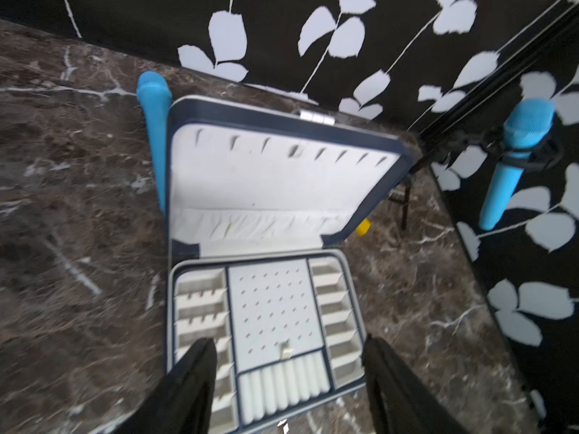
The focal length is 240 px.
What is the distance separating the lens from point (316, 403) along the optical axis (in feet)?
0.88

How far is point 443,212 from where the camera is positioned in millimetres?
634

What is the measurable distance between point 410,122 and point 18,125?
2.780 ft

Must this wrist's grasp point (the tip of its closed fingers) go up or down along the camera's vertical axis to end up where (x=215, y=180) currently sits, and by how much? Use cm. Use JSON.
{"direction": "up", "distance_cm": 8.0}

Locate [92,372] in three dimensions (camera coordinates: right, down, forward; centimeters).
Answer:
(-20.4, 15.0, 25.4)

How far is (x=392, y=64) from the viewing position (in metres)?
0.54

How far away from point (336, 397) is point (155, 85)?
462 mm

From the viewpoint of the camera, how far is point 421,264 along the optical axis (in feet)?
1.72

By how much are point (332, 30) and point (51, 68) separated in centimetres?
46.6

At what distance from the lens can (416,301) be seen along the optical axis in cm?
47.5

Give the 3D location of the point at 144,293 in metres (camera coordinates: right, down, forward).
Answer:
(-0.177, 0.088, 0.299)

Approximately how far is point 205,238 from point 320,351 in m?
0.18

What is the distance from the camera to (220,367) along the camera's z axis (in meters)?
0.24

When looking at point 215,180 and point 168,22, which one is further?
point 168,22

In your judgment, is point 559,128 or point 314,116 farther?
point 559,128

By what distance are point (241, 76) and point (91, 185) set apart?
0.35m

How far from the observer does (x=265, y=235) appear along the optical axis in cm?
31.4

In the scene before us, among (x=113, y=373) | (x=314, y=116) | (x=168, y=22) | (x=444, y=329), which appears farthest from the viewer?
(x=444, y=329)

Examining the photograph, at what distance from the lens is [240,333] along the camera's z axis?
26.2 cm

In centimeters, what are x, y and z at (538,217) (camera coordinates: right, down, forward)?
(57.3, 0.1, 55.9)

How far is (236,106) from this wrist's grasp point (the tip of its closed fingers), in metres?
0.15

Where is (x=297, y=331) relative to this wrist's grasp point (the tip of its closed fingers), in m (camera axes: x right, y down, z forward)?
(0.009, 0.078, 0.192)

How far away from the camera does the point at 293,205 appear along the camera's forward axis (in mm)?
284

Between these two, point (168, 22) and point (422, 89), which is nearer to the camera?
point (168, 22)

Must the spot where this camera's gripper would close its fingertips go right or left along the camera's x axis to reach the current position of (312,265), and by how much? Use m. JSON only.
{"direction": "right", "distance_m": 0.030}

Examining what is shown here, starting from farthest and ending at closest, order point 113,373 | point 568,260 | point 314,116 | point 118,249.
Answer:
1. point 568,260
2. point 118,249
3. point 113,373
4. point 314,116

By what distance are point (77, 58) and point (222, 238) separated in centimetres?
37.2
